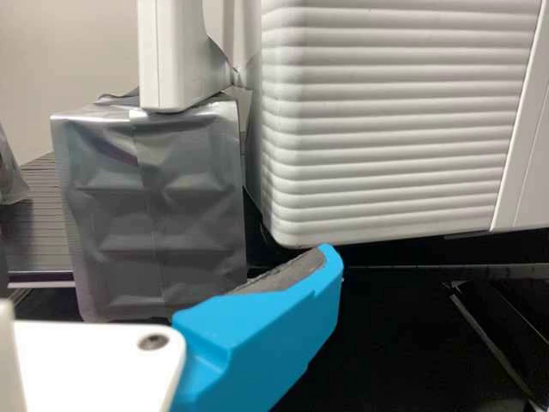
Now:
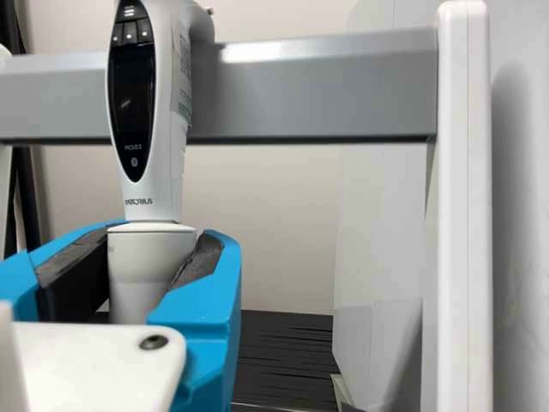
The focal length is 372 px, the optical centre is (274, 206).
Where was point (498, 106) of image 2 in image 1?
out of view
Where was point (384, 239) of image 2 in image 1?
out of view
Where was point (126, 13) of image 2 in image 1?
out of view
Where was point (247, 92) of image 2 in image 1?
out of view
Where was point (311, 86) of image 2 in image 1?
out of view
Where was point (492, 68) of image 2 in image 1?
out of view
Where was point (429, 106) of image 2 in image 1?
out of view
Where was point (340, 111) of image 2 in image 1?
out of view
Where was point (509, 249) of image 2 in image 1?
out of view
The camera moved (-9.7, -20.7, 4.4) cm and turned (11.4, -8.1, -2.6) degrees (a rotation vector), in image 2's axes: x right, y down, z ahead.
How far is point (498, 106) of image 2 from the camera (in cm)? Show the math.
In image 1: out of view, so can't triangulate
Depth by eye: about 18.4 cm
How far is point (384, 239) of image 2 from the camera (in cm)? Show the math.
In image 1: out of view, so can't triangulate
Depth by eye: about 33.0 cm
